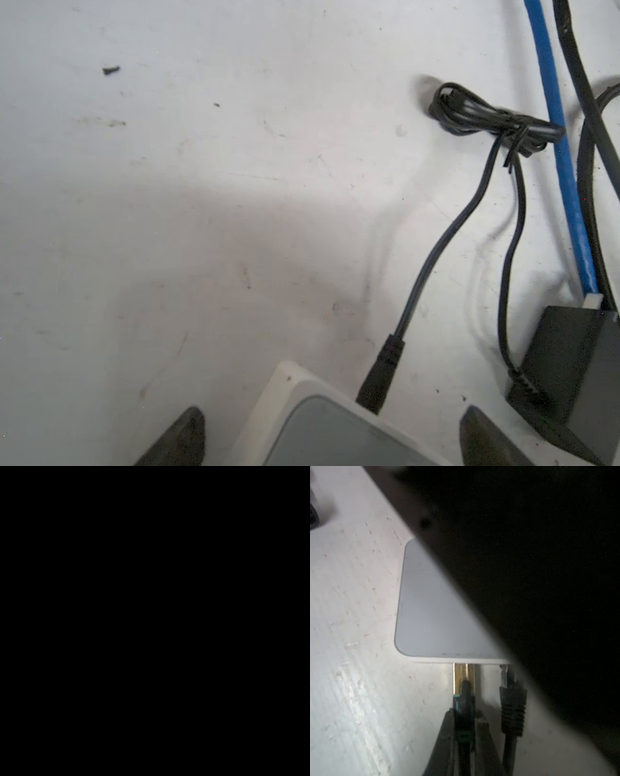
Seen from the camera, pixel (437, 288) lies at a depth of 129 mm.
From the lens, pixel (468, 324) is about 132 mm away.
As far as I can tell, pixel (1, 40) is 95 mm from the camera.
The depth of pixel (493, 215) exceeds that of pixel (170, 214) by 39 mm.
Relative to the camera, pixel (537, 66) is deeper than pixel (37, 37) by 66 mm.
Going straight from pixel (537, 66) to pixel (437, 288) covers 129 mm.
Pixel (170, 214) and pixel (1, 40) sit about 61 mm from each other.
